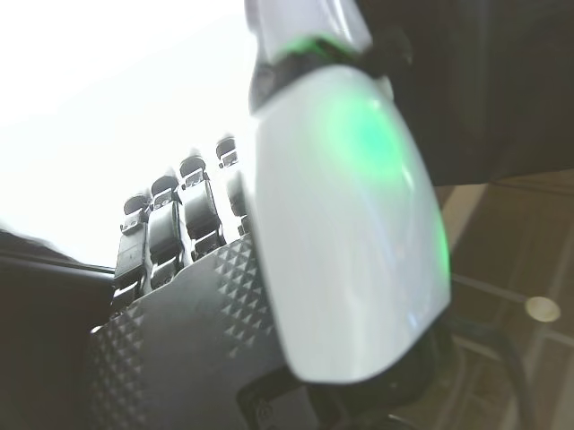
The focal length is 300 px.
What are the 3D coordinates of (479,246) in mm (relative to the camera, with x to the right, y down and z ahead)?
(1173, 41, 1901)

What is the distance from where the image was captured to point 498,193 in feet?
6.549

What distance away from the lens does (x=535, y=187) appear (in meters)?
2.016

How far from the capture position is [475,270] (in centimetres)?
187.0

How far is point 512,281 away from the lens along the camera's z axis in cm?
182.3

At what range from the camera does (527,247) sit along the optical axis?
1875 mm

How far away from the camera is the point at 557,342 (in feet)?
5.026

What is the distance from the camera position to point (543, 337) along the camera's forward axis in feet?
5.185

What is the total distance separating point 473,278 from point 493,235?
0.330 m

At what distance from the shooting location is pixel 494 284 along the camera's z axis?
1840 mm

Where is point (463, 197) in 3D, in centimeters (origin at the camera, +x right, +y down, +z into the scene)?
(110.5, -28.9, 197.1)

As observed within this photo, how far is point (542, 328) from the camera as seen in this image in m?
1.608

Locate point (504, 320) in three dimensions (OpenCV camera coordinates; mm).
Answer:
(1232, 478, 1735)

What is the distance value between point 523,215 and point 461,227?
18.31 inches
